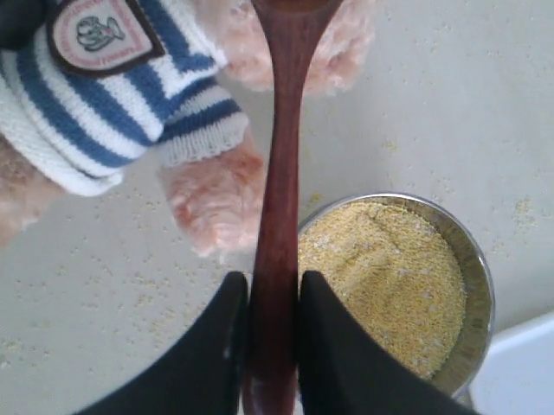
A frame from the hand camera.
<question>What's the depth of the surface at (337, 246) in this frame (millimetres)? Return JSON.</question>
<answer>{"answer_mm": 270}</answer>
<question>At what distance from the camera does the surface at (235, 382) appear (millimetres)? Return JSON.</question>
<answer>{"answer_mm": 82}</answer>
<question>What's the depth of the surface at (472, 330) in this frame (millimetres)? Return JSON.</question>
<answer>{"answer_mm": 265}</answer>
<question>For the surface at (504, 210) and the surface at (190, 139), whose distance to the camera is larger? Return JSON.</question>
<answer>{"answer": "surface at (504, 210)"}</answer>
